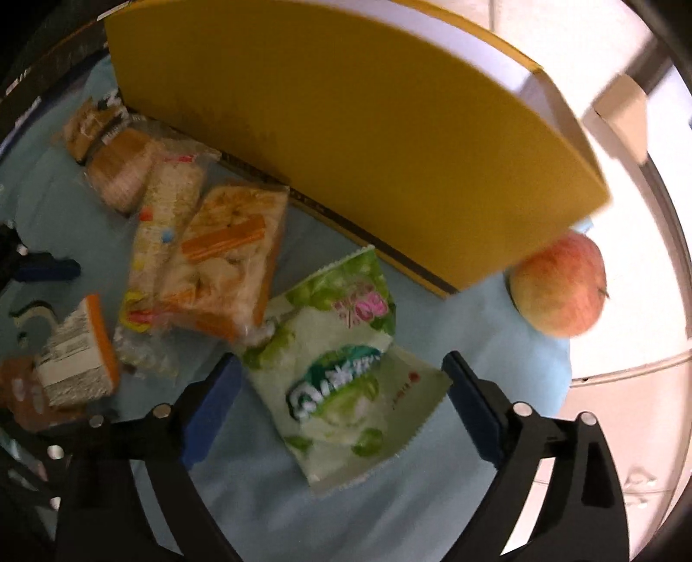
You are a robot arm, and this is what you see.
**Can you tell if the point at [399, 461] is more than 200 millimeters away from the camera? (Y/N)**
N

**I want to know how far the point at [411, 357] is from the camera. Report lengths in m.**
0.112 meters

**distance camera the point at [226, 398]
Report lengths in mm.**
88 millimeters

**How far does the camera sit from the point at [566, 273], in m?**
0.117 meters

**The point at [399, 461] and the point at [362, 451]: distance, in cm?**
3.9 centimeters

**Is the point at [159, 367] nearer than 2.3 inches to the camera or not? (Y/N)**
N

